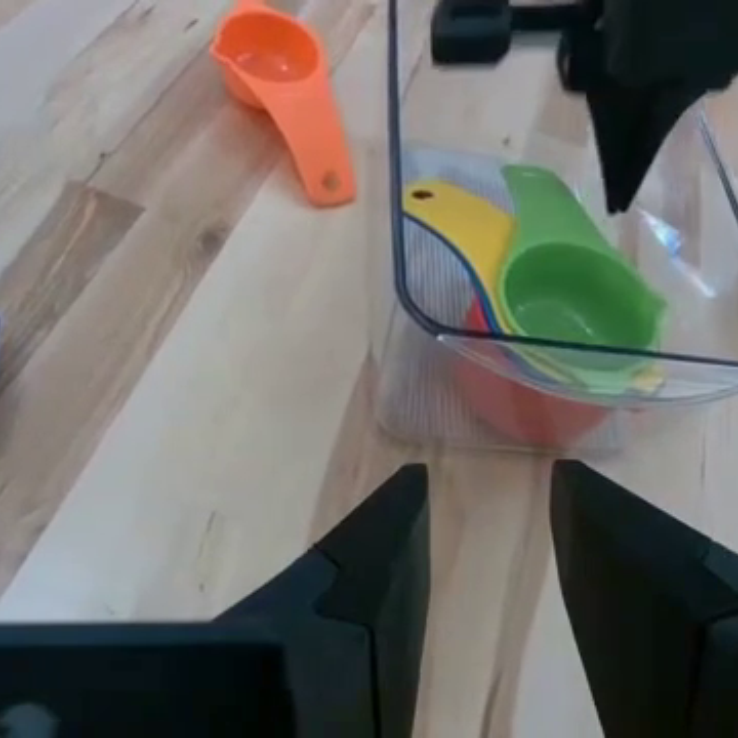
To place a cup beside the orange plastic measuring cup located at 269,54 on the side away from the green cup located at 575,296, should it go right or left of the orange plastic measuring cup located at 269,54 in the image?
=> left
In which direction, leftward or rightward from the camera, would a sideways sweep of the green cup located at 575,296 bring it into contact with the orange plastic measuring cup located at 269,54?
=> leftward
